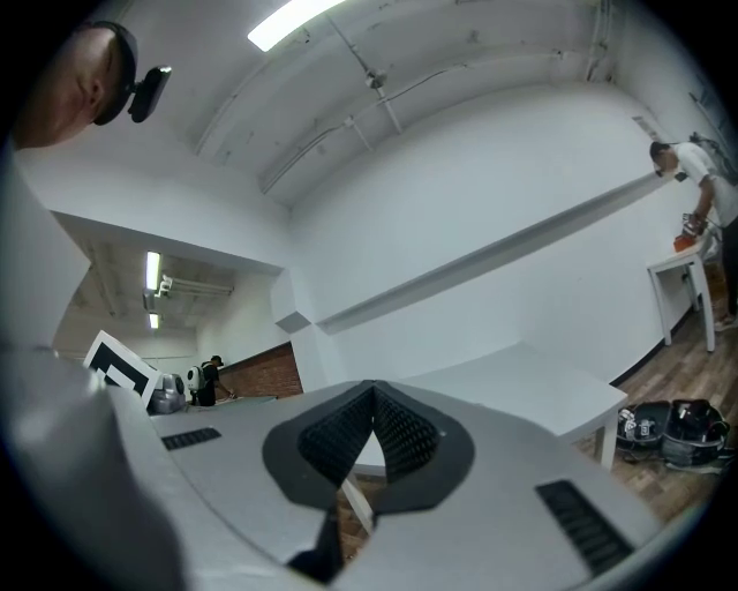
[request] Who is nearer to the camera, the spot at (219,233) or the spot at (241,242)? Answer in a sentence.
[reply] Between the spot at (219,233) and the spot at (241,242), the lens is nearest to the spot at (219,233).
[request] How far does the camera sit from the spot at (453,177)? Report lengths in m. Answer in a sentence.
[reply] From the viewpoint of this photo, the spot at (453,177) is 1.28 meters away.
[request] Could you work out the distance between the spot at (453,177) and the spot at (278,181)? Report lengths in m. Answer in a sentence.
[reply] Measured in 3D, the distance from the spot at (453,177) to the spot at (278,181) is 1.98 meters.
